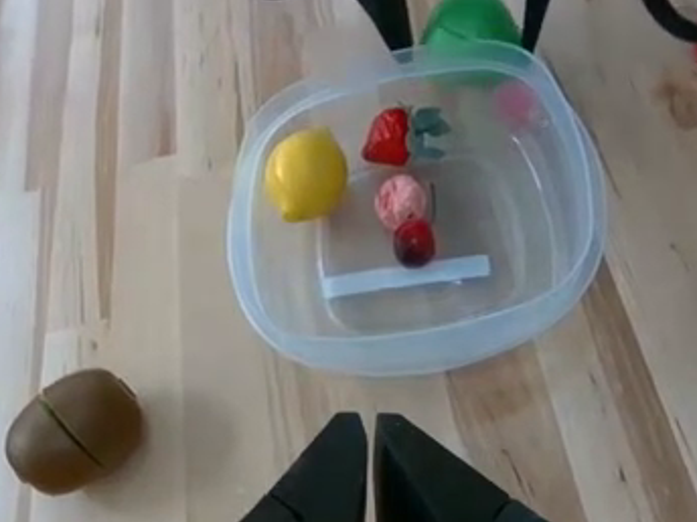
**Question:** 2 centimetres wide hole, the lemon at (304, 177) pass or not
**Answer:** Nope.

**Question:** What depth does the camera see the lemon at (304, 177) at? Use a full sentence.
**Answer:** The z-distance from the camera to the lemon at (304, 177) is 0.342 metres.

